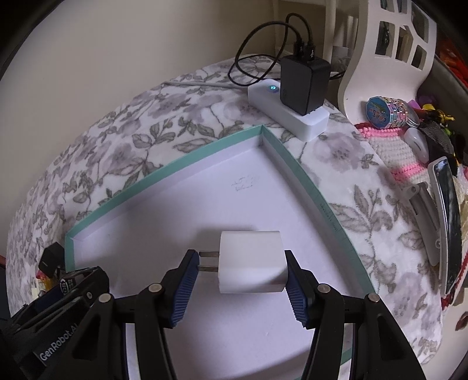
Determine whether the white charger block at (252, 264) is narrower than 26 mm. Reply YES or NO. NO.
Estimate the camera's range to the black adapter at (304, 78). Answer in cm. 13.1 cm.
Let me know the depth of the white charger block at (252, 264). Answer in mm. 98 mm.
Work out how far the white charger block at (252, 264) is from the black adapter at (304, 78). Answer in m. 0.167 m.
